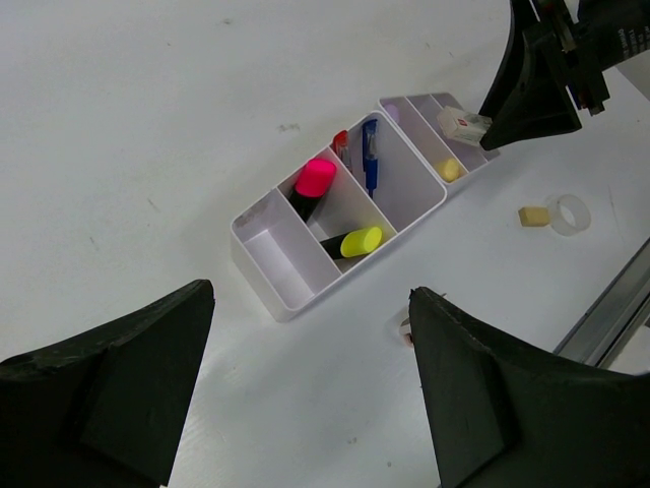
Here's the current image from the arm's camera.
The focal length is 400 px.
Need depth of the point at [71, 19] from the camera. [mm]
447 mm
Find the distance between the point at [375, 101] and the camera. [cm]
51 cm
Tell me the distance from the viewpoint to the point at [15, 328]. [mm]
333 mm
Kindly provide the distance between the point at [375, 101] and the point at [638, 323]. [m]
0.42 m
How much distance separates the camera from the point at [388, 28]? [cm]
56 cm
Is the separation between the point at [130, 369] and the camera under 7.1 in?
Yes
